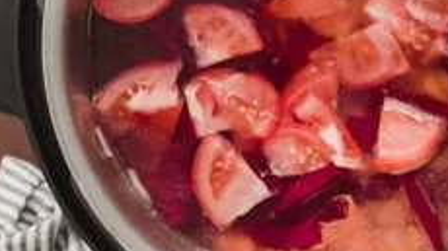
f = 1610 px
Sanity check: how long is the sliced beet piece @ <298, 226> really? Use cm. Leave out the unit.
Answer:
4.2
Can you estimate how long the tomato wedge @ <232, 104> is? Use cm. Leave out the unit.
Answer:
4.2
